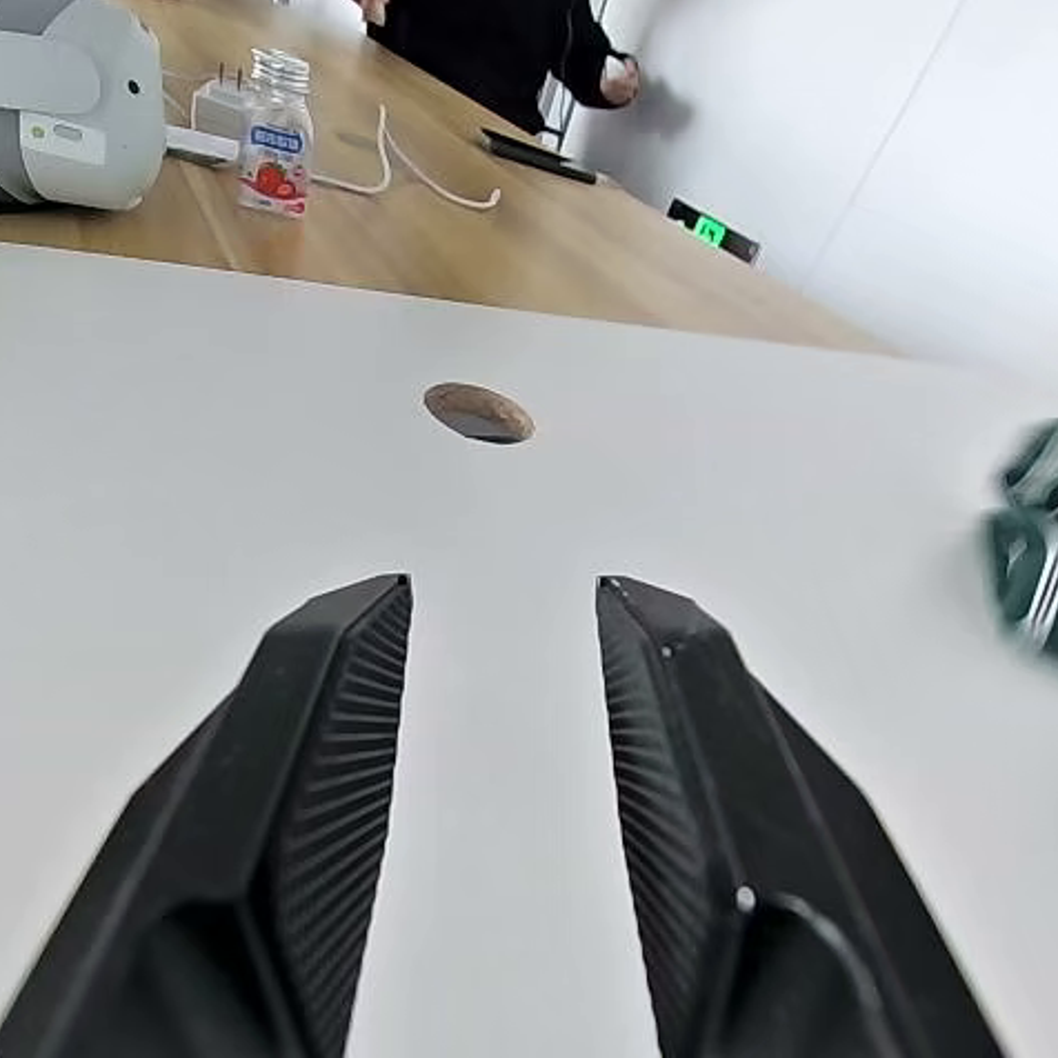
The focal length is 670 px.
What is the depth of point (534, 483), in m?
0.26
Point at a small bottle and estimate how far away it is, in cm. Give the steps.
Position in the image: (278, 136)
Edge pixels: (247, 130), (311, 136)
Apparent size = sqrt((311 - 247)^2 + (136 - 130)^2) = 64 px
True size ≈ 3.3 cm
Distance = focal length * true size / apparent size = 670 * 3.3 / 64 = 34.5 cm
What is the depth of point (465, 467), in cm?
25.1
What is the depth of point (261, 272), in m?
0.33
